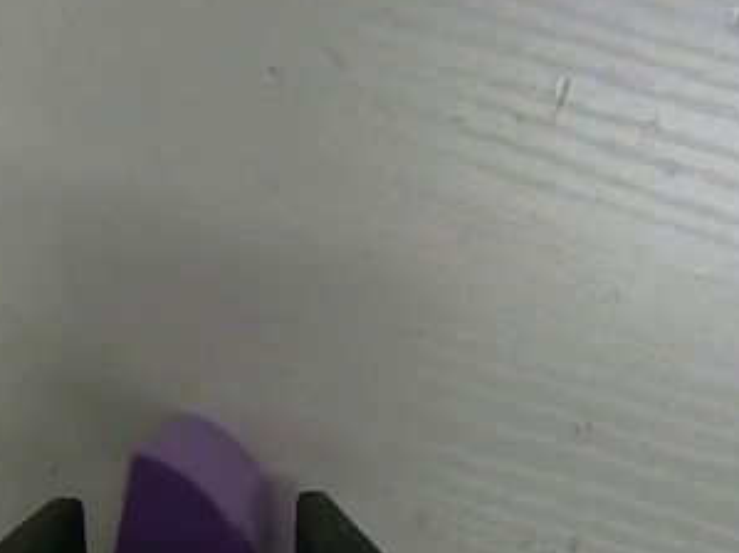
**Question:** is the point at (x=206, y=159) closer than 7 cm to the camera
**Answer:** no

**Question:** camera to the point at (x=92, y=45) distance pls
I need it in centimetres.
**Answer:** Somewhere near 15.2 cm.

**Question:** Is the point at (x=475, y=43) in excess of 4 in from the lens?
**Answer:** yes

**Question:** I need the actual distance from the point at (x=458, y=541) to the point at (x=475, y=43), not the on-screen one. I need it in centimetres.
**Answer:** About 7.5 cm, straight-line.

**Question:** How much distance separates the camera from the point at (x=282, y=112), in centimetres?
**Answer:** The point at (x=282, y=112) sits about 15.2 cm away.

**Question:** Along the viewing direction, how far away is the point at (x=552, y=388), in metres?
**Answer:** Approximately 0.152 m.

